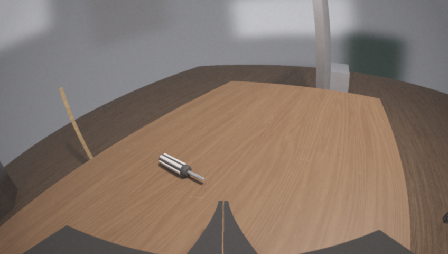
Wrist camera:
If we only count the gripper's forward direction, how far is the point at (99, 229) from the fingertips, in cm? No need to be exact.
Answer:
3
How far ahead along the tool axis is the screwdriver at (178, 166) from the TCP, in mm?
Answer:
117
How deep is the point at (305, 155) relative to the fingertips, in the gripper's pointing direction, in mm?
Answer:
124
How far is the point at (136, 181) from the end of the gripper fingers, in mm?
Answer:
199
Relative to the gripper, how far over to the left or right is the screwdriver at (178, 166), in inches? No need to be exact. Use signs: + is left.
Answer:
3
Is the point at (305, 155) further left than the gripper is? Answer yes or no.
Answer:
No
